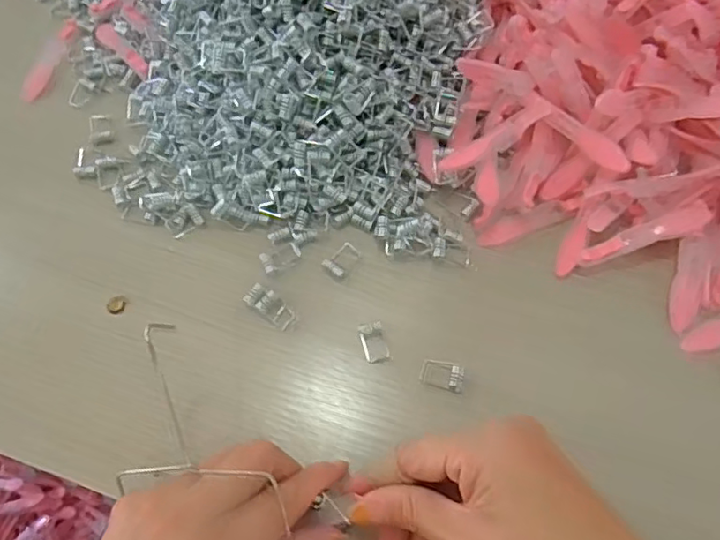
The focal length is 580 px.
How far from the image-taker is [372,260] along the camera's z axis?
1.155ft

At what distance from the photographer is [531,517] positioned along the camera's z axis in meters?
0.221

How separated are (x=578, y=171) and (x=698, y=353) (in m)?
0.124

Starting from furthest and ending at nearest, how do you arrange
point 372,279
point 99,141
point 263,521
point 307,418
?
point 99,141
point 372,279
point 307,418
point 263,521

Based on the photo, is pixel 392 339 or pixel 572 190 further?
pixel 572 190

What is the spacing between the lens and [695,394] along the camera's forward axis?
32.7 centimetres

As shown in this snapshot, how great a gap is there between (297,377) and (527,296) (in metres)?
0.143

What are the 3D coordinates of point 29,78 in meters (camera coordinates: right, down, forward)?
(-0.235, -0.136, 0.408)

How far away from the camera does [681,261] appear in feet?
1.131

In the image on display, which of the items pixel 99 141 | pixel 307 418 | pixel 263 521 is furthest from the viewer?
pixel 99 141

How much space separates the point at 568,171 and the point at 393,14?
14.7 centimetres

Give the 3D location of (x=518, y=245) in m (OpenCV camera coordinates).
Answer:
(0.096, -0.015, 0.358)

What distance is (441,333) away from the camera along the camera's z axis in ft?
1.102

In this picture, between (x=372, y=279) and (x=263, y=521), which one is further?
(x=372, y=279)

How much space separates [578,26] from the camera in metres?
0.381

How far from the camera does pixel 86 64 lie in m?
0.416

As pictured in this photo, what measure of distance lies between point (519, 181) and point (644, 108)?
0.091m

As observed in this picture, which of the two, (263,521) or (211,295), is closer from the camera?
(263,521)

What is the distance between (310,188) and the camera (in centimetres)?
35.5

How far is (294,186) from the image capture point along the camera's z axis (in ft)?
1.162

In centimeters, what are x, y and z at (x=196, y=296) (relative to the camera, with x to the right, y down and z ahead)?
(-9.6, 1.6, 33.9)

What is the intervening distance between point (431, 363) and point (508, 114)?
0.534ft

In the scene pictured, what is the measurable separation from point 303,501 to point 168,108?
0.846 ft
